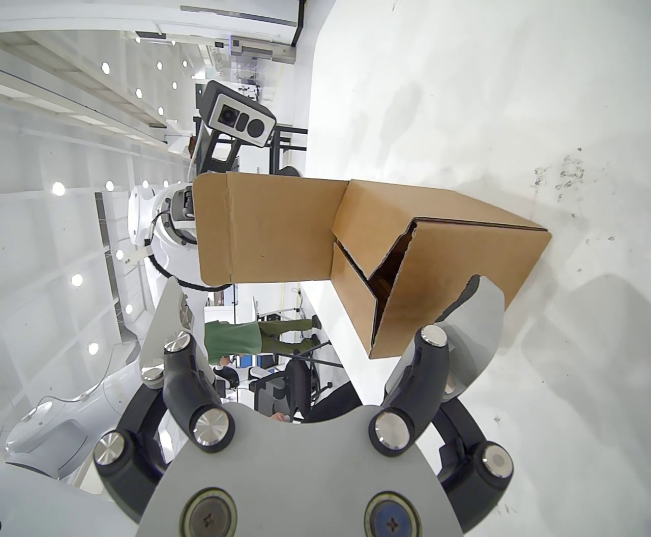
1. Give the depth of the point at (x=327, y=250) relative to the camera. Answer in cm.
The range from the camera to the point at (x=327, y=250) is 19.5 centimeters.
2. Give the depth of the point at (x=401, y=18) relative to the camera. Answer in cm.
The range from the camera to the point at (x=401, y=18) is 22.3 centimeters.
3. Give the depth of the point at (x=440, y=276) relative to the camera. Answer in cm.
The range from the camera to the point at (x=440, y=276) is 11.0 centimeters.
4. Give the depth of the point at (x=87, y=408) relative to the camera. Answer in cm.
The range from the camera to the point at (x=87, y=408) is 40.5 centimeters.
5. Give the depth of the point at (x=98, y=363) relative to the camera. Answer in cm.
The range from the camera to the point at (x=98, y=363) is 387.7 centimeters.
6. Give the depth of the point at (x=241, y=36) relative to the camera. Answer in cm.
The range from the camera to the point at (x=241, y=36) is 308.1 centimeters.
